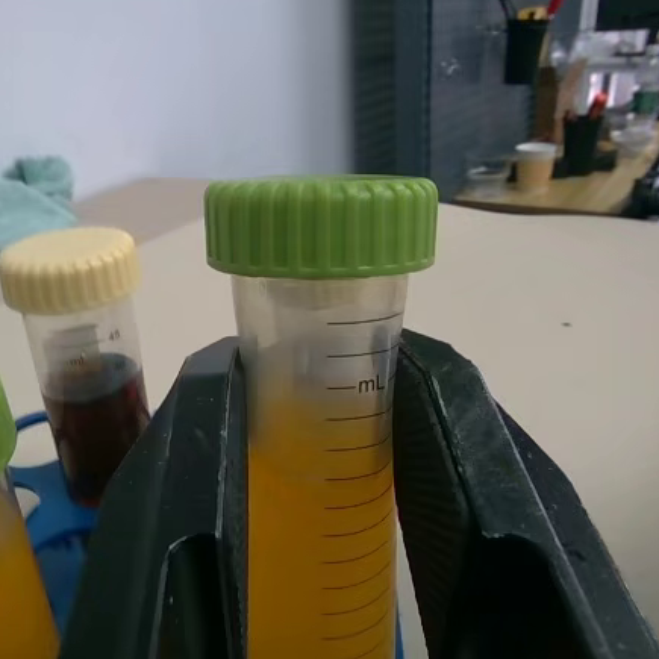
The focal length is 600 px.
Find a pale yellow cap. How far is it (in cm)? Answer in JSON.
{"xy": [78, 268], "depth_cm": 14.0}
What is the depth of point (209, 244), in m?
0.083
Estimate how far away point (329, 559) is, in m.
0.091
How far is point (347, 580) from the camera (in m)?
0.092
